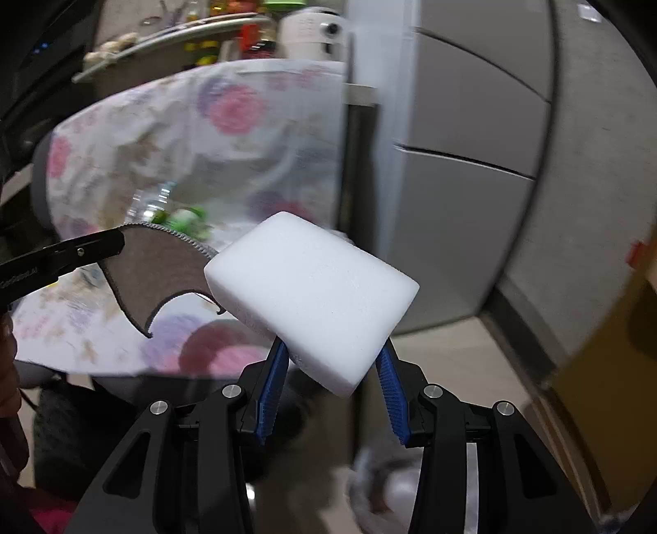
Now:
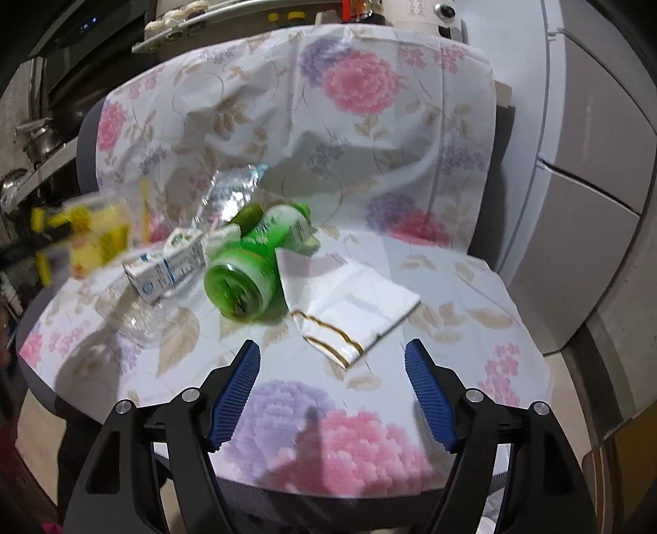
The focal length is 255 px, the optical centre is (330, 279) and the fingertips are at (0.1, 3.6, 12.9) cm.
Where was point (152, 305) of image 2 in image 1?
[97, 286]
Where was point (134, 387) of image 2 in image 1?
[88, 336]
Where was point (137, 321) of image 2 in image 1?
[88, 298]
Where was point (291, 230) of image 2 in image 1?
[187, 227]
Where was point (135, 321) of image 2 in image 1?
[87, 298]
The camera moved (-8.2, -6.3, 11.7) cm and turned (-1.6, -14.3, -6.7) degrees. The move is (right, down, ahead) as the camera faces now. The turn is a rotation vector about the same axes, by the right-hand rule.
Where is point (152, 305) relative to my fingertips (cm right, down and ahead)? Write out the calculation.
Match in image 1: (97, 286)
Lens distortion: too large to triangulate
Depth ≈ 23.2 cm
Right of the camera ≈ -19.9 cm
Down from the camera ≈ 2.9 cm
From the fingertips = (right, down, depth) - fingertips = (-19.9, 2.9, 23.2) - (0.1, 3.6, 12.9) = (-20.0, -0.7, 10.3) cm
Would closing now pinch that exact spot? no
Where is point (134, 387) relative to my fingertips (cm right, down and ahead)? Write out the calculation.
Match in image 1: (88, 336)
Lens distortion: too large to triangulate
Depth ≈ 16.3 cm
Right of the camera ≈ -17.8 cm
Down from the camera ≈ 9.8 cm
From the fingertips = (right, down, depth) - fingertips = (-17.8, 9.8, 16.3) - (0.1, 3.6, 12.9) = (-17.9, 6.2, 3.4) cm
Would closing now pinch that exact spot? no
